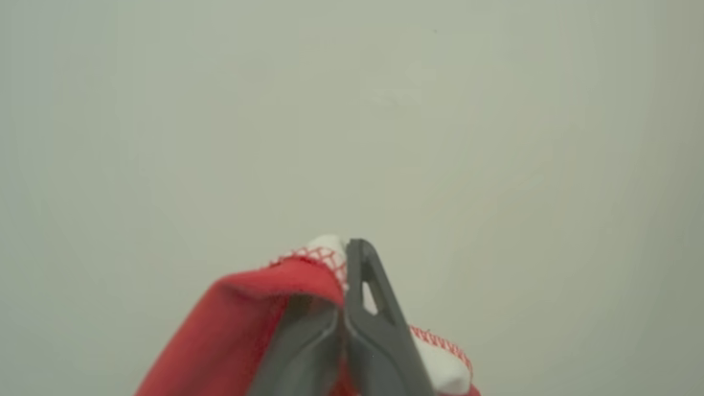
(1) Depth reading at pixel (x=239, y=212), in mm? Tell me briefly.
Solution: In camera coordinates, pixel (x=239, y=212) has a depth of 553 millimeters.
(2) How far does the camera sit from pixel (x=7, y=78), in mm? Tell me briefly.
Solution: Along the camera's viewing axis, pixel (x=7, y=78) is 484 millimeters out.
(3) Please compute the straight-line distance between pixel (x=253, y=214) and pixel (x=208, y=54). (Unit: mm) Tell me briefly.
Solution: Pixel (x=253, y=214) and pixel (x=208, y=54) are 182 millimeters apart.
